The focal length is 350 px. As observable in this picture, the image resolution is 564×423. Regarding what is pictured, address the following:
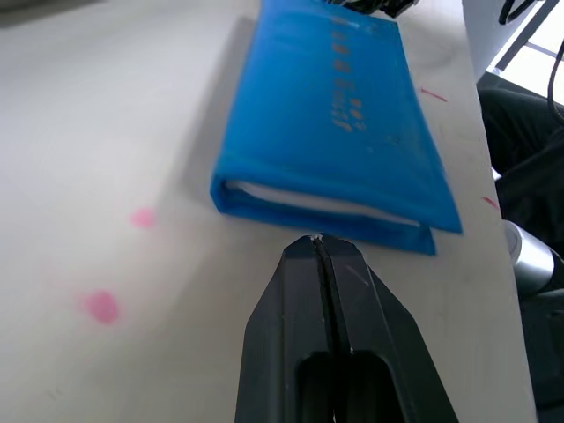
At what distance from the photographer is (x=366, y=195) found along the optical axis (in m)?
0.108

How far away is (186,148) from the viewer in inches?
5.41

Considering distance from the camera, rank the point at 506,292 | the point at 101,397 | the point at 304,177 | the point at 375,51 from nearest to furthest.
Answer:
the point at 101,397 → the point at 304,177 → the point at 506,292 → the point at 375,51

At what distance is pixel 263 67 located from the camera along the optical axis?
146 mm

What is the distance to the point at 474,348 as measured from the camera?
11.5 centimetres

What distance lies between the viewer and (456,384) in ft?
0.346

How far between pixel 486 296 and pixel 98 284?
5.30 inches

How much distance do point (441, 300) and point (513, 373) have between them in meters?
0.031

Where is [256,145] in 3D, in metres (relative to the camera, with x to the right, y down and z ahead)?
(-0.008, -0.021, 0.111)

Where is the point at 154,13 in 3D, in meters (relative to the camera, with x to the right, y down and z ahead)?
(-0.075, -0.117, 0.203)

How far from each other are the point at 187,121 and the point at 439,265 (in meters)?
0.119

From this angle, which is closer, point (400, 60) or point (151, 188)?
point (151, 188)

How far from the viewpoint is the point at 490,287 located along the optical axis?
13.4cm

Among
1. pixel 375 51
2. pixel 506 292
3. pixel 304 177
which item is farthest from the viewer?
pixel 375 51

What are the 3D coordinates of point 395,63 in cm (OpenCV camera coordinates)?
(5.8, -7.5, 17.5)

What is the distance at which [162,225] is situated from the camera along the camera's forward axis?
0.112 m

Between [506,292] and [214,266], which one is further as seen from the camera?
[506,292]

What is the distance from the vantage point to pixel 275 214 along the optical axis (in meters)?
0.119

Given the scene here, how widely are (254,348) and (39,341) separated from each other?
0.060 meters

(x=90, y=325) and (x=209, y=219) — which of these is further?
(x=209, y=219)

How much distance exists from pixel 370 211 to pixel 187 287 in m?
0.062

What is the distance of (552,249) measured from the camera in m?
0.355

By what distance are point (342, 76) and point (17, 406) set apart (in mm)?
155
